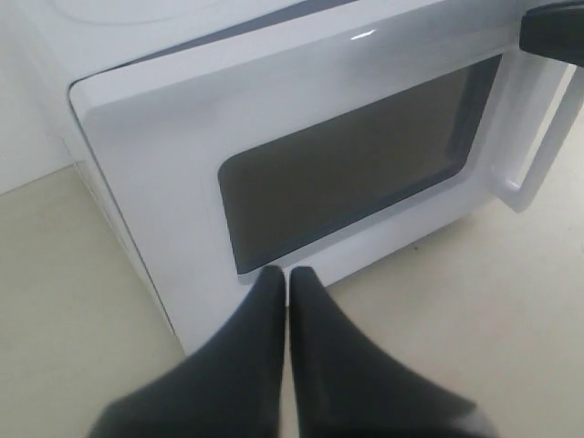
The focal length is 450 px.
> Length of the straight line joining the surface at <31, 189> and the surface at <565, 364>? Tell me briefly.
Around 60.3 cm, point to point.
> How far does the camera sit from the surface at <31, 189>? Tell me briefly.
Depth: 56.8 cm.
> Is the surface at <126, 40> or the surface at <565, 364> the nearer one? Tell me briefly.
The closer one is the surface at <126, 40>.
